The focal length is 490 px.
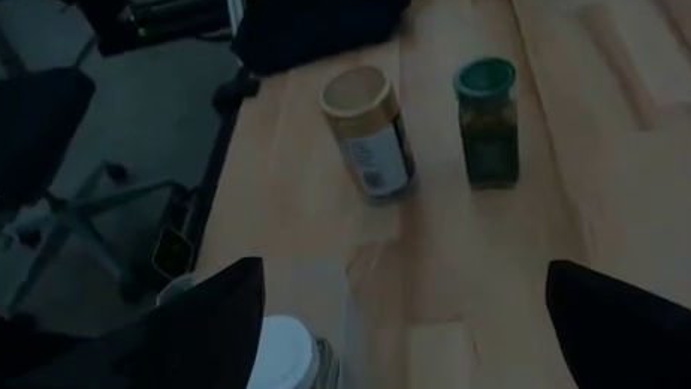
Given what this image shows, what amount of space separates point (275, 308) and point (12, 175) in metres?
1.255

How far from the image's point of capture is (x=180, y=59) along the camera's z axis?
8.227 ft

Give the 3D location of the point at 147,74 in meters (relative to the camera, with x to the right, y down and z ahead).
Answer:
(-1.007, -0.614, 2.516)

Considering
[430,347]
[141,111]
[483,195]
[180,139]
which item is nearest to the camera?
[430,347]

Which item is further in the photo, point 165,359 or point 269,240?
point 269,240

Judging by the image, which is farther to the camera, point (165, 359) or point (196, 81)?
point (196, 81)

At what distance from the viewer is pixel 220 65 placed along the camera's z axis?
2361 mm

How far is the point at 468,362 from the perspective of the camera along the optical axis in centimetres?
33.1

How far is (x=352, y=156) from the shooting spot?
0.391 m

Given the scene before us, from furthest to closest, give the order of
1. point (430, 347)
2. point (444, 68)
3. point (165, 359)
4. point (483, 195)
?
point (444, 68), point (483, 195), point (430, 347), point (165, 359)

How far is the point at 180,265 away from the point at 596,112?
1.306ft

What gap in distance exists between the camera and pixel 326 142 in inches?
20.23

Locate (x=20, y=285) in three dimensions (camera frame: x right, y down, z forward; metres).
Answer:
(-1.110, 0.309, 1.700)

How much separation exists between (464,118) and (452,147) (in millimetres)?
101

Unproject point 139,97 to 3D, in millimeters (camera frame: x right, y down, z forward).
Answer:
(-991, -467, 2388)

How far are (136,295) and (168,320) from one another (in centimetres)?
168.2

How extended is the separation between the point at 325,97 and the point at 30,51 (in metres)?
3.464

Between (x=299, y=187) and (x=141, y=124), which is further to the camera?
(x=141, y=124)

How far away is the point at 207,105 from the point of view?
2166mm

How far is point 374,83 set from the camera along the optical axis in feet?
1.226

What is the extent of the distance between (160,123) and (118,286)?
2.735 feet

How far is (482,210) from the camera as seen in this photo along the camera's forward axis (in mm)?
404

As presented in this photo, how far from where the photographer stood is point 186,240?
45.1 cm
